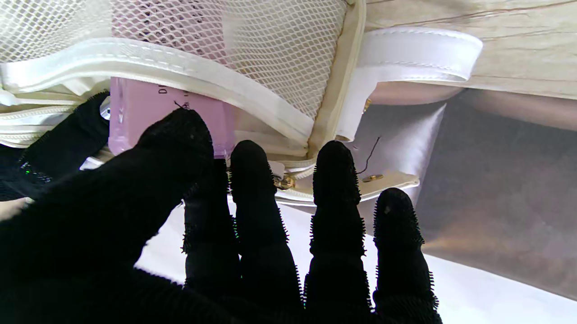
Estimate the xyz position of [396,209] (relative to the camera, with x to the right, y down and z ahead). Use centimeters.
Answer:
(5.6, 1.9, 12.1)

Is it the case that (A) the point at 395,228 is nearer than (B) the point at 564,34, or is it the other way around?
(A) the point at 395,228

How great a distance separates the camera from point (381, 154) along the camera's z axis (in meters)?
0.356

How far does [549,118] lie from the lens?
0.283 meters

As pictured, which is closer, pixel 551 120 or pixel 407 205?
pixel 407 205

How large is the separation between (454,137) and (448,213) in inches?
3.92

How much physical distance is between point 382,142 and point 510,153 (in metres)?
0.148

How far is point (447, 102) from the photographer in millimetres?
329

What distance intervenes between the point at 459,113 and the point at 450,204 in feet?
0.396

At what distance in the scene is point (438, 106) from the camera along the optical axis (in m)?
0.333

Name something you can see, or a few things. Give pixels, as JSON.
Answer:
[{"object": "mesh pocket", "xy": [271, 49]}, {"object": "pink box", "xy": [149, 115]}]

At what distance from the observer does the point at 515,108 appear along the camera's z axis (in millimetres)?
297

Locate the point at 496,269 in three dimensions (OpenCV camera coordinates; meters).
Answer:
(0.255, 0.119, 0.290)

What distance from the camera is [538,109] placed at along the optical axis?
288 millimetres

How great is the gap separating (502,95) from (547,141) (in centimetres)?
7.3

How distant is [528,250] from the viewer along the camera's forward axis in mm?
280

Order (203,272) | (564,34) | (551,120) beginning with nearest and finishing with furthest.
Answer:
(203,272) → (564,34) → (551,120)

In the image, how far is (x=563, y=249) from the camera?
26.7cm
